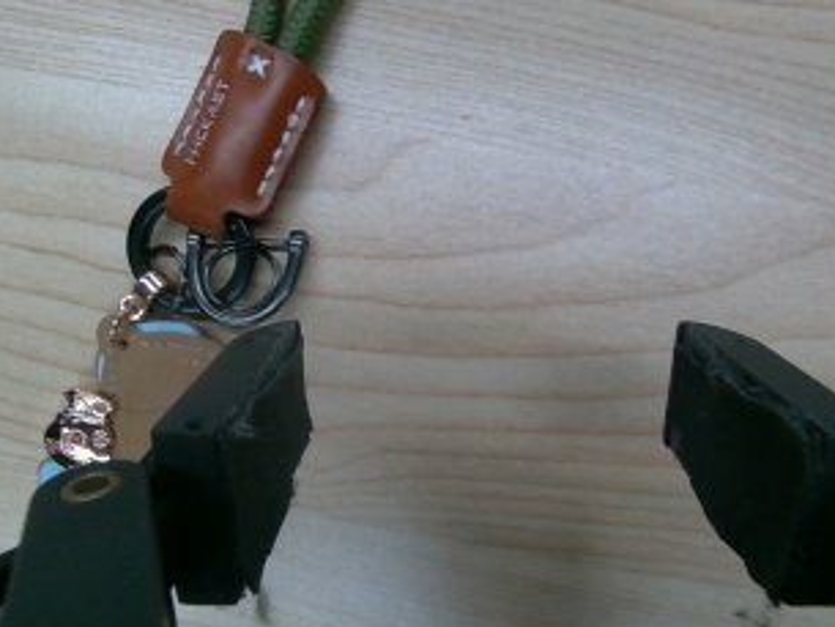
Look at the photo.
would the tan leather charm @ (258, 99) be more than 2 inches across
no
